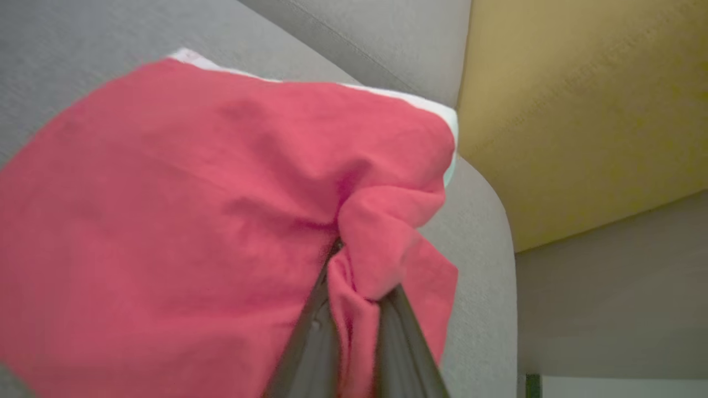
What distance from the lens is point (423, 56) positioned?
50.2cm

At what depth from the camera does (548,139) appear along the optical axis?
0.374 meters

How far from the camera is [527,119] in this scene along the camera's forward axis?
375 mm

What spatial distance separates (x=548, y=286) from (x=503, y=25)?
1.743ft

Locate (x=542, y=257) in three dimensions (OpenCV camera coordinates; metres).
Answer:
(0.376, 0.073, 0.538)

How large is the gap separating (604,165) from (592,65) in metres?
0.142

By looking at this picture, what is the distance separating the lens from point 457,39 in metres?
0.643

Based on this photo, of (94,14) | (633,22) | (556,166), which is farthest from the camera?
(556,166)

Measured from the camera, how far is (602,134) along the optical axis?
1.130 ft

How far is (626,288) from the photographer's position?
42.1 centimetres

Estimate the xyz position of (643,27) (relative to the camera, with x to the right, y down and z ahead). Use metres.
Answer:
(0.318, -0.213, 0.275)

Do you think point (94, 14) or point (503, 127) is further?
point (503, 127)

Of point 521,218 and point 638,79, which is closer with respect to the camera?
point 638,79

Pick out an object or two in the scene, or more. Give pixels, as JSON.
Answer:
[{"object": "red cloth", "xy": [193, 193]}]

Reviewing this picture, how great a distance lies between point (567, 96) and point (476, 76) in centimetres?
22.4

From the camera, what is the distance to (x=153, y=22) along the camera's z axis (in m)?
0.223

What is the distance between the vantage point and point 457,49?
24.63 inches

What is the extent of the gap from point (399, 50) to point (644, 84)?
33.5cm
